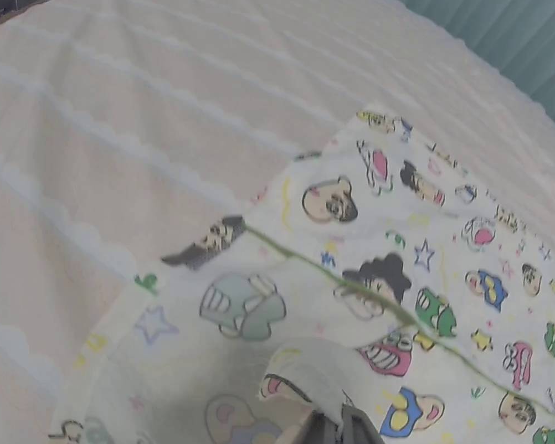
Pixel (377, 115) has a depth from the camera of 32 cm.
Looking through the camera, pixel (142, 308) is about 15 cm away.
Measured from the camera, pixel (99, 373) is 13 cm away.
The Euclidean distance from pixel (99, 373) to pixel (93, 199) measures 11 cm.
